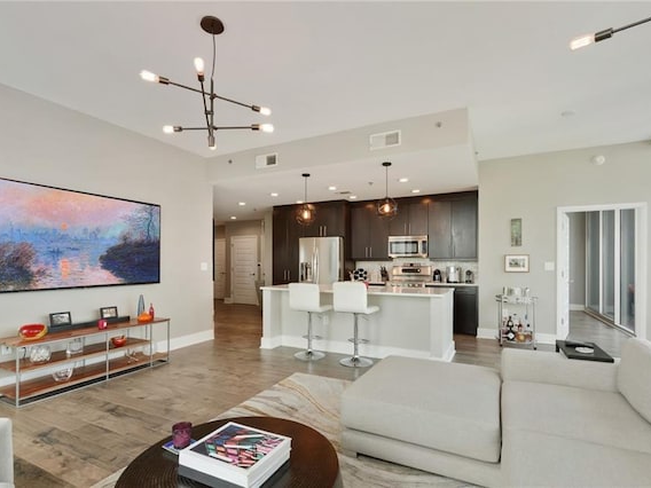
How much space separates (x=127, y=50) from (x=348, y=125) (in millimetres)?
2450

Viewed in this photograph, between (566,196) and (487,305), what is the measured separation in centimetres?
212

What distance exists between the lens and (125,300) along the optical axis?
460cm

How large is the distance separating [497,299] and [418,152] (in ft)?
9.85

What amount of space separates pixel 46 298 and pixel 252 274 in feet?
22.7

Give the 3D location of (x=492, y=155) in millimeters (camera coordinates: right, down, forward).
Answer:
(2743, -1461, 5830)

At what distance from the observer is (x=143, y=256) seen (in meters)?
4.79

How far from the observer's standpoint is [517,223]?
19.3ft

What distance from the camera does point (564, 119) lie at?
434 cm

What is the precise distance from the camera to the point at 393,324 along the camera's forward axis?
468 centimetres

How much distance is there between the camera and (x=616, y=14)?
249 centimetres

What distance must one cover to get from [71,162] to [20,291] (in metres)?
1.50

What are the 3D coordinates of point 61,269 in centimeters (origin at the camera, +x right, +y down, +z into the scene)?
(-289, 28, 391)

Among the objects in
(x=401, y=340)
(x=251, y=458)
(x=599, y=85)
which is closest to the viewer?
(x=251, y=458)

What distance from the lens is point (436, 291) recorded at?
4717mm

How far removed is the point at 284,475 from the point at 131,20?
3.05 m

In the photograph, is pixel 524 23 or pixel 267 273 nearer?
pixel 524 23

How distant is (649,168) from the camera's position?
511cm

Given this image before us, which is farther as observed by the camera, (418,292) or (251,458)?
(418,292)

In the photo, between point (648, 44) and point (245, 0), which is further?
point (648, 44)

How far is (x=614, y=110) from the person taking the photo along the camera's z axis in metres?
4.10

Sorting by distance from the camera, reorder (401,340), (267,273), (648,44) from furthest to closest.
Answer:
(267,273) > (401,340) > (648,44)

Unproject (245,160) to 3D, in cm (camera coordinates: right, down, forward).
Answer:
(-121, -127, 543)
